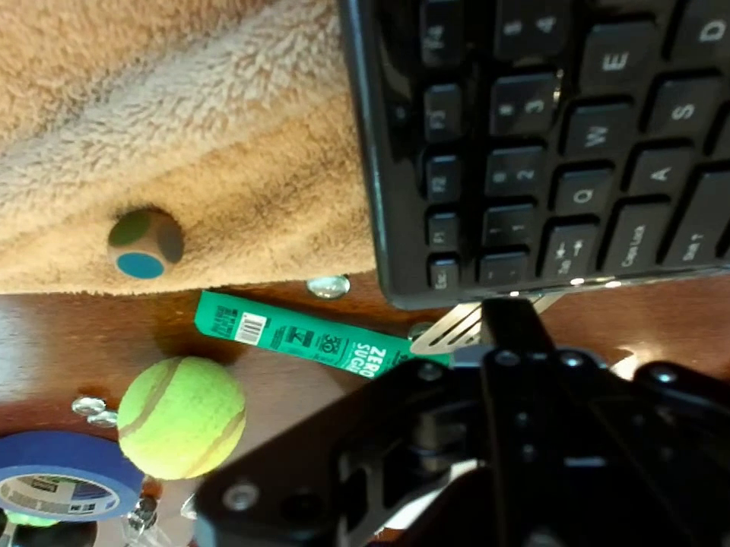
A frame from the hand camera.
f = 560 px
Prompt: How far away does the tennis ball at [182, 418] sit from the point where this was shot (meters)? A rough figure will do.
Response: 0.28 m

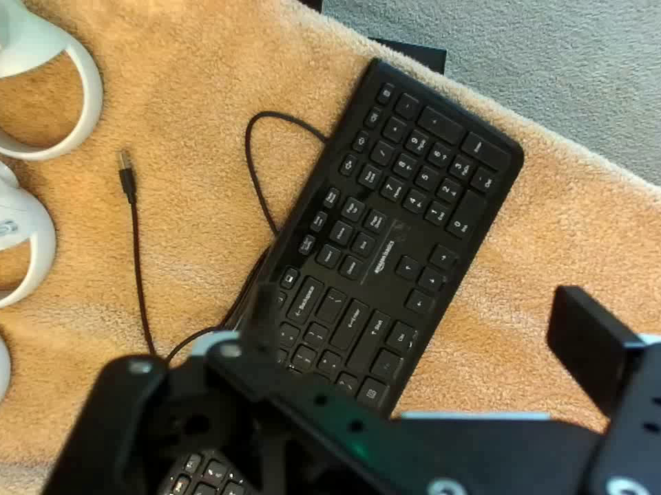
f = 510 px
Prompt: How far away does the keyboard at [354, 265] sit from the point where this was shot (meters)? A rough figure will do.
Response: 0.37 m

